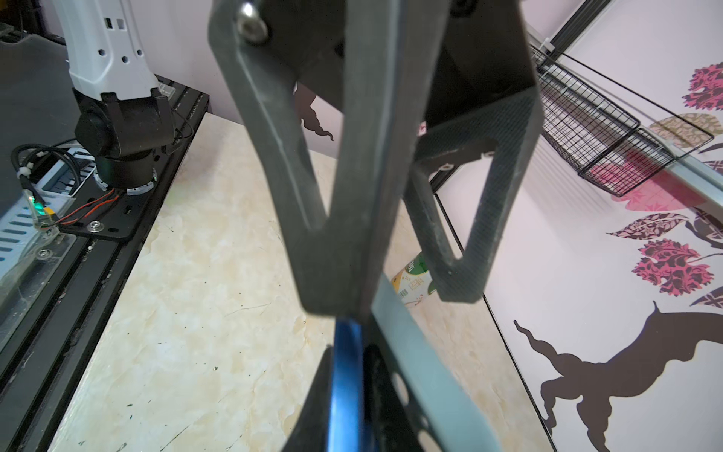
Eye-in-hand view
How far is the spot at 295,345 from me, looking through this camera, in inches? 14.2 inches
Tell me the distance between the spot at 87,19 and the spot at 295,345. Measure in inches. 15.9 inches
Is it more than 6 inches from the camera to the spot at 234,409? yes
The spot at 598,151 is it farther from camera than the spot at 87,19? yes
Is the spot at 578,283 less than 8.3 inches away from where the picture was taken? no
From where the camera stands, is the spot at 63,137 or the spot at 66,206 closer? the spot at 66,206
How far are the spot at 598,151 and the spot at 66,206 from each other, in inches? 35.4 inches
